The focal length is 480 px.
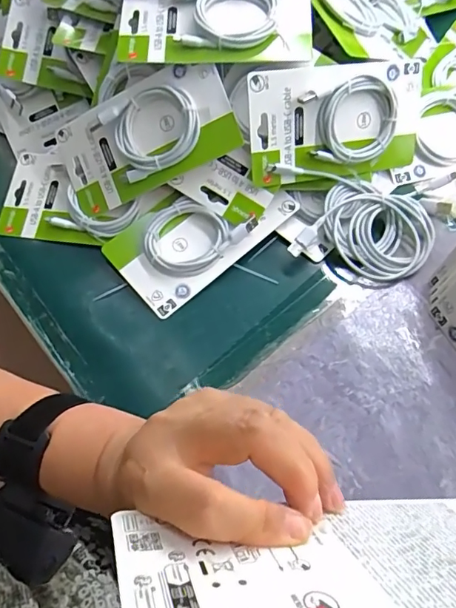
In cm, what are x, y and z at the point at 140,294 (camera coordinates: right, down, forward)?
(-8.4, -1.0, 45.7)

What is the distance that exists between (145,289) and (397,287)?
0.240 m

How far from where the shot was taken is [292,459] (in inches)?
7.56

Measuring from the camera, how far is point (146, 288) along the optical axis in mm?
458

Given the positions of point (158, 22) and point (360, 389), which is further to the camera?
point (158, 22)

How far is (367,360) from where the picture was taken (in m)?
0.423

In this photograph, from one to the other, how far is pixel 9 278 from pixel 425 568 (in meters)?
0.430

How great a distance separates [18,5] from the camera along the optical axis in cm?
52.8

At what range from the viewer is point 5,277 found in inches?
18.66

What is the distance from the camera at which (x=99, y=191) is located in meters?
0.489

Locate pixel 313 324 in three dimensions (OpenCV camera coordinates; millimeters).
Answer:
(79, 19, 441)

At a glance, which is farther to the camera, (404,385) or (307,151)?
(307,151)

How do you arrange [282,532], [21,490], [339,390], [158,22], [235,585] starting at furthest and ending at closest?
1. [158,22]
2. [339,390]
3. [21,490]
4. [282,532]
5. [235,585]

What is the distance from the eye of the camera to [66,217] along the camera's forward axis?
1.607ft

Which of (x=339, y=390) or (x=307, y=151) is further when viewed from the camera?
(x=307, y=151)

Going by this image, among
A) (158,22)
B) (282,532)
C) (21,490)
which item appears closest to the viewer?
(282,532)

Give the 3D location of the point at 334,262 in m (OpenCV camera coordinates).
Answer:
(0.105, -0.041, 0.476)

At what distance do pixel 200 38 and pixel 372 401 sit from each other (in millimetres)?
356

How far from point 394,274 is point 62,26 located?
1.390 feet

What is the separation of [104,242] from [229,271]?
0.424 feet

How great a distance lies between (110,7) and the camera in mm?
492

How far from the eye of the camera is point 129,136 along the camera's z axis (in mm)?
467

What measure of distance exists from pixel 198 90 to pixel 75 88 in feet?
0.555
